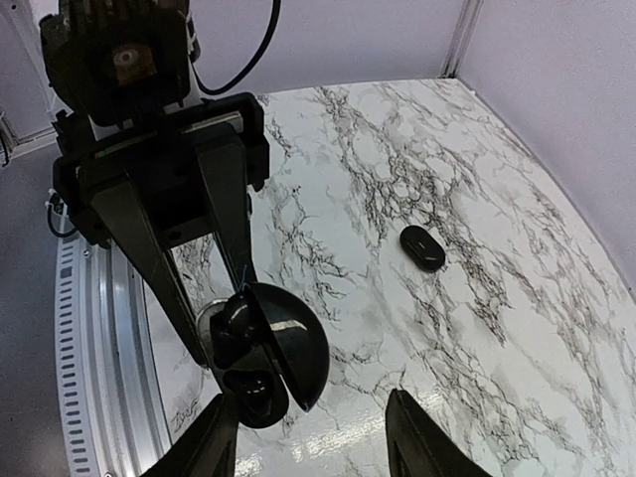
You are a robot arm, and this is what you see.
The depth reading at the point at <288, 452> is 28.2 cm.
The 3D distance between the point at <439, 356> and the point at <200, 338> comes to 31.1 cm.
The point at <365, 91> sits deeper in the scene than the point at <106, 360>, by 31.1 cm.
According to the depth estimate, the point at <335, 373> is 33.1 cm from the camera.
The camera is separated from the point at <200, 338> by 11.3 cm.
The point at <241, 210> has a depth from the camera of 12.8 cm.
